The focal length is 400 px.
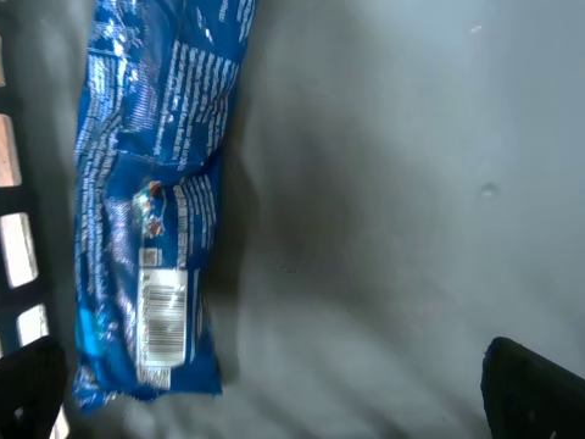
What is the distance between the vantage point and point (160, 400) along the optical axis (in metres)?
0.169

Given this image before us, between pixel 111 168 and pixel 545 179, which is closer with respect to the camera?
pixel 111 168

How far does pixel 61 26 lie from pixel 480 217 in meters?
0.182

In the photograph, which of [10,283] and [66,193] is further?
[66,193]

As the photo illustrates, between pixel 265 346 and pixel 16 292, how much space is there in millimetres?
97

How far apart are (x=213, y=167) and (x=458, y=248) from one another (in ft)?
0.345

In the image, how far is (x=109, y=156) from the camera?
0.130 meters

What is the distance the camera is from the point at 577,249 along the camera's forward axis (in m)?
0.169

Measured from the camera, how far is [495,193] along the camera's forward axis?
6.54 inches

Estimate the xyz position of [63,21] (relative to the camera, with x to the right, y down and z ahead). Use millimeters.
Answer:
(-88, -76, 146)

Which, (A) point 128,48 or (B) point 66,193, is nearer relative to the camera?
(A) point 128,48

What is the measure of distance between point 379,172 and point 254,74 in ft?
0.210

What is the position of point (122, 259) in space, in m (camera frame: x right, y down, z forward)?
(-0.058, 0.013, 0.131)

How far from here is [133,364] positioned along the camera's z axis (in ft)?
0.448

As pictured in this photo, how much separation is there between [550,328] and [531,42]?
4.62 inches

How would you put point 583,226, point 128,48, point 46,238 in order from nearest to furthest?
point 128,48 → point 46,238 → point 583,226

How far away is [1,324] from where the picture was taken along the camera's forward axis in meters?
0.125

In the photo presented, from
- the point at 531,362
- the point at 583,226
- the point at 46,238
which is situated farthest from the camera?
the point at 583,226

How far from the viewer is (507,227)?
0.550 feet

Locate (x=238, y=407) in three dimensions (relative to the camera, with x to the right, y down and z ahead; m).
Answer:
(-0.024, 0.082, 0.170)

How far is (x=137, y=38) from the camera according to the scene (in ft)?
0.409

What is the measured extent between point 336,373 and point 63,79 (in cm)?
16.4

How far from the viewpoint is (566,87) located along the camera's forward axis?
0.535 feet
